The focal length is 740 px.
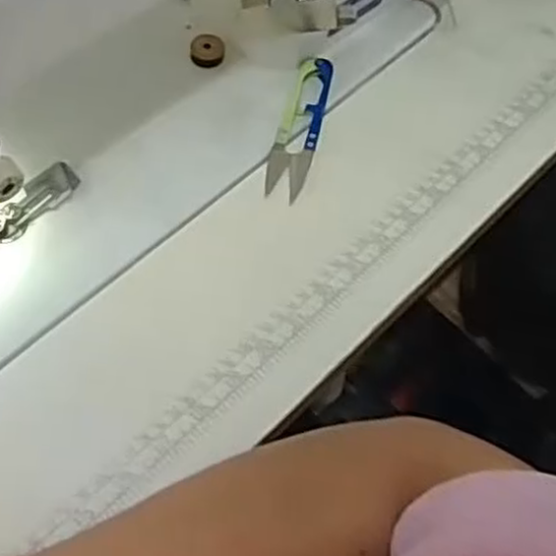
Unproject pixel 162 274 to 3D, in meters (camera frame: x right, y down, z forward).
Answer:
(-0.068, -0.003, 0.434)

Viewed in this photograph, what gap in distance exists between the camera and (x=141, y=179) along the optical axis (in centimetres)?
46.8

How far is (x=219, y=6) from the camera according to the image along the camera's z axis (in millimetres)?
517

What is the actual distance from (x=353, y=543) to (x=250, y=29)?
353 mm

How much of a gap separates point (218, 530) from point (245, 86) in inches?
11.96

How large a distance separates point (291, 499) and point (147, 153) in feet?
0.812

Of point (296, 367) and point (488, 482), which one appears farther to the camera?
point (296, 367)

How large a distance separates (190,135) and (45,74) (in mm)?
110

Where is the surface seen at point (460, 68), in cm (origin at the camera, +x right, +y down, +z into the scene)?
(13.0, -15.4, 55.0)

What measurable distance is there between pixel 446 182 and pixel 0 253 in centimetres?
28.2

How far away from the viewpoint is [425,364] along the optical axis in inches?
44.41

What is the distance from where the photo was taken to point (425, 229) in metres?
0.475

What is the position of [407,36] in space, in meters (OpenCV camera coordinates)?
(0.095, -0.180, 0.553)

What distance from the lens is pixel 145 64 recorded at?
1.663 feet

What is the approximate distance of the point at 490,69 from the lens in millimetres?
554

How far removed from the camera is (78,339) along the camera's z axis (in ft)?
1.356

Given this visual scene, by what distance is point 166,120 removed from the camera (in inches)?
19.46

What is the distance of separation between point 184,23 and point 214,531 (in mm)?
356

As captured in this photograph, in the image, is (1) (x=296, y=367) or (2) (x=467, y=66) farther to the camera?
(2) (x=467, y=66)

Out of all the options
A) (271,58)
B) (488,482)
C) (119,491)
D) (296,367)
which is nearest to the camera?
(488,482)

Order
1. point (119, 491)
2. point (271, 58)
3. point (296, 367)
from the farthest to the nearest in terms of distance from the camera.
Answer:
point (271, 58)
point (296, 367)
point (119, 491)

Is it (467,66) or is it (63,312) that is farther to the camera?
(467,66)

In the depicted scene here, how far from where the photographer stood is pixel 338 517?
31.8 cm
